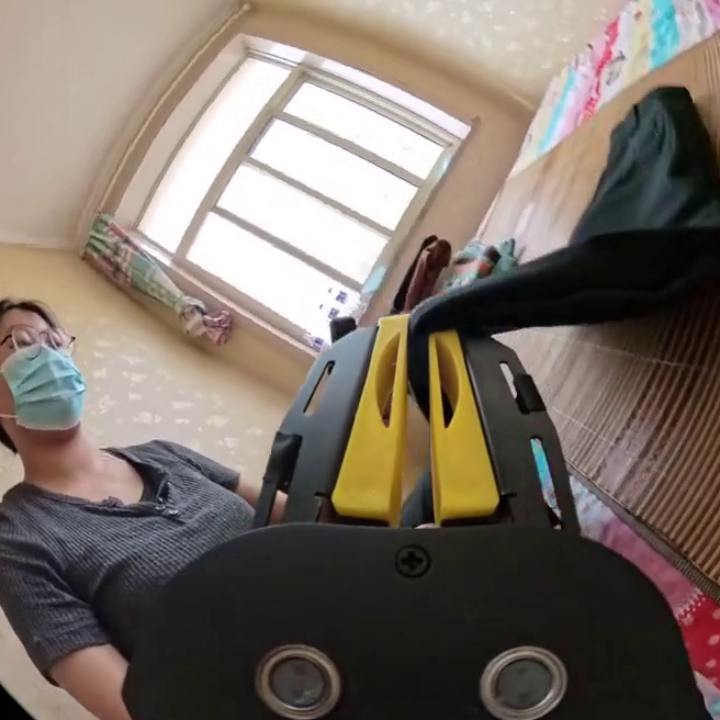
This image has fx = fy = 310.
Prompt: Ranking the surface at (514, 209) and the surface at (246, 198) by distance from the camera, which comes out farther?
Response: the surface at (246, 198)

Prompt: Distance between the surface at (407, 296) and the surface at (246, 198) please
Give it in centimetres.
Response: 167 centimeters

Prompt: Checking: how far is the surface at (407, 296) from my camera right now in centimetres?
Response: 100 centimeters

Prompt: Any idea how far the surface at (207, 406) is from the surface at (216, 409) in centimetres?
Response: 5 centimeters

Prompt: Is the surface at (207, 406) in excess of 80 centimeters from the lens?
Response: yes

Prompt: I want the depth gap: how far behind the surface at (439, 132) is the surface at (166, 232) in centimetres?
Response: 43 centimeters

Prompt: how far away is the surface at (216, 409) from the camera in this shot
Give it in centimetres.
Response: 150 centimeters

Prompt: How far is the surface at (166, 232) located from the surface at (514, 209) in centimetres?
Response: 249 centimeters

